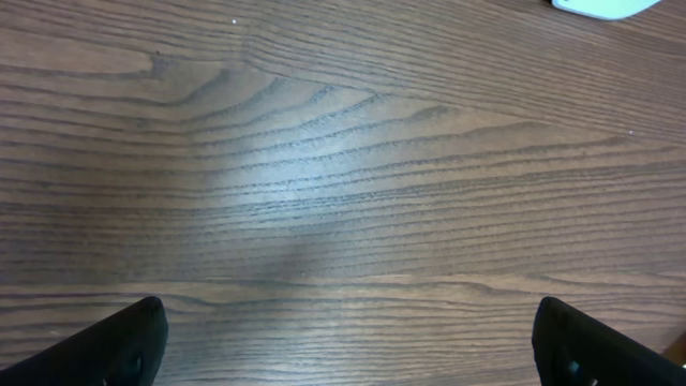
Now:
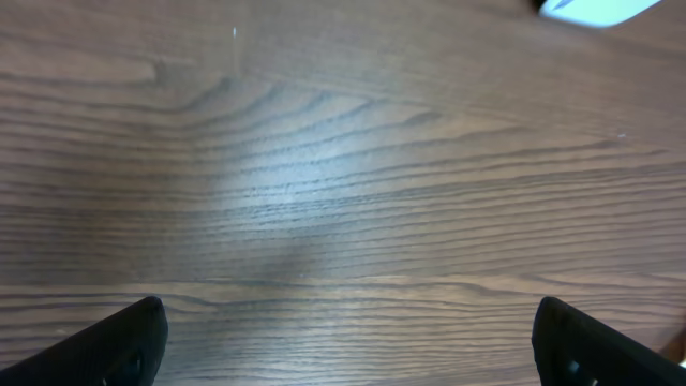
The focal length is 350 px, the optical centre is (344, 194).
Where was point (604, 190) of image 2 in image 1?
[612, 187]
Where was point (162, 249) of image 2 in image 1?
[159, 247]
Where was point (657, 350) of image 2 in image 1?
[660, 350]
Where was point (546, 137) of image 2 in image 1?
[554, 133]
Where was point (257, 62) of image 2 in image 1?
[258, 54]
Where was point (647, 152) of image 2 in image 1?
[657, 149]
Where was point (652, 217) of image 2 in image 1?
[660, 215]
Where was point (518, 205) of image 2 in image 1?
[525, 203]
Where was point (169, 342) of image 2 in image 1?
[168, 343]
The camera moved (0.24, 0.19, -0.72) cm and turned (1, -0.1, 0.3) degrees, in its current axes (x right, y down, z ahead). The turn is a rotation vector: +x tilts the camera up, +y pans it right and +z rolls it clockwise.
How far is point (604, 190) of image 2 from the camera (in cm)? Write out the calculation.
Match in image 1: (612, 187)
Lens distortion: small
Without the rotation = (612, 187) rotated by (-1, 0.1, -0.3) degrees = (613, 192)
Disparity in x = 613 - 604 = 9 px, too small to triangulate
Depth by eye ≈ 30.6 cm
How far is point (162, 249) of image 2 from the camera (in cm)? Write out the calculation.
Match in image 1: (159, 247)
Lens distortion: small
Without the rotation = (159, 247) rotated by (-1, 0.1, -0.3) degrees = (160, 254)
Disparity in y = 254 - 249 = 5 px, too small to triangulate
Depth by eye ≈ 19.6 cm
